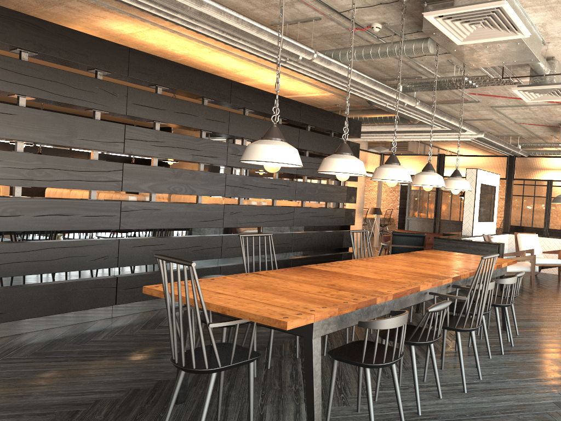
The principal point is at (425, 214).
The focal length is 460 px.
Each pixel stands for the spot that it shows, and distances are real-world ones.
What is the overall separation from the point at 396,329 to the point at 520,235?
730cm

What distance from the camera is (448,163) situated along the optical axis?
12297 mm

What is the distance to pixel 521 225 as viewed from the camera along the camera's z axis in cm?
1240

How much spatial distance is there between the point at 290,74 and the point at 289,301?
486 cm

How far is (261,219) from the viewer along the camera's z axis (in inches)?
245

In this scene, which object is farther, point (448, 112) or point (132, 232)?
point (448, 112)

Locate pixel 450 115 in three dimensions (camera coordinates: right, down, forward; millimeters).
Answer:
(397, -1559, 7170)

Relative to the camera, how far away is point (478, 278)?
11.1 ft

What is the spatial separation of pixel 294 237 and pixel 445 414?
4.43m

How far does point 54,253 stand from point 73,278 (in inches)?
12.6

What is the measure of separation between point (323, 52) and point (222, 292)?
3.17 meters

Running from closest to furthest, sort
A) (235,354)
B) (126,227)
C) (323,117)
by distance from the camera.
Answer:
(235,354) → (126,227) → (323,117)

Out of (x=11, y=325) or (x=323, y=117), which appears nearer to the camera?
(x=11, y=325)

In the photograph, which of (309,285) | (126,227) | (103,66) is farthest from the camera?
(126,227)

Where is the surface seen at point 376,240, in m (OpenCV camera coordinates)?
(-1.41, 0.74, 13.30)

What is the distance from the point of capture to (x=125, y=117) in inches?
187

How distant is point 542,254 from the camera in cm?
959

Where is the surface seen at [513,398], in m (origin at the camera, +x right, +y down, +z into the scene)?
(0.66, 1.35, 3.35)

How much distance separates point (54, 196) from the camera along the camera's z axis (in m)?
5.68

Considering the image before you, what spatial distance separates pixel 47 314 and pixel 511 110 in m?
6.79

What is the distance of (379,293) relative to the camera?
2.93 m

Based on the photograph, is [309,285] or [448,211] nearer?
[309,285]

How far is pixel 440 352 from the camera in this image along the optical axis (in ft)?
14.1
